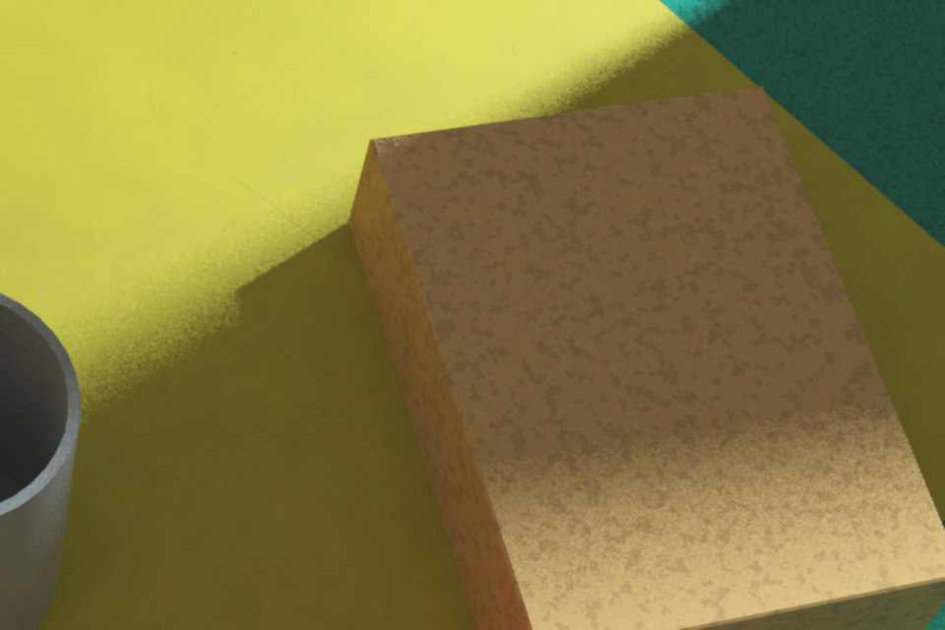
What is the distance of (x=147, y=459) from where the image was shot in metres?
0.816

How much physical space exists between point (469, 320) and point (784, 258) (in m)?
0.101

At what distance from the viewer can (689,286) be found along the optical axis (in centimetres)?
82.7

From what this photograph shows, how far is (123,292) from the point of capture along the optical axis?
84.4 cm

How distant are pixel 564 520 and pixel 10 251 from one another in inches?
7.58

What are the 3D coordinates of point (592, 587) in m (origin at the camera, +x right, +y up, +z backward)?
(0.033, -0.074, -0.768)

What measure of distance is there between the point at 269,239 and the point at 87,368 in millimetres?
73

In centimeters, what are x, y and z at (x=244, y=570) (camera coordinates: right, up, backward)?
(-6.5, -7.3, -80.2)

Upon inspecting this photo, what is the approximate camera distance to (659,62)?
36.55 inches

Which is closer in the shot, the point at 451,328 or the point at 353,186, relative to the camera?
the point at 451,328

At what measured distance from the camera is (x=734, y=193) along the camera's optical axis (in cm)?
84.8

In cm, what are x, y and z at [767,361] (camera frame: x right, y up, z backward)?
(8.6, -1.4, -81.8)

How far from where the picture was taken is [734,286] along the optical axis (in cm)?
83.0

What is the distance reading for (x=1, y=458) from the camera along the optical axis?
31.25 inches

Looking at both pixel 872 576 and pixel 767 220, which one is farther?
pixel 767 220

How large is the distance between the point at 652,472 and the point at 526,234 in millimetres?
84

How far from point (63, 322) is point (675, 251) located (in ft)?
0.599

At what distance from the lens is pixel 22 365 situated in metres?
0.747

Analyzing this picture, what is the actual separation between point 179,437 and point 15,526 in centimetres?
11.9

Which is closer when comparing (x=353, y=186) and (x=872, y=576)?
(x=872, y=576)

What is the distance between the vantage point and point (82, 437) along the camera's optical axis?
2.675 ft
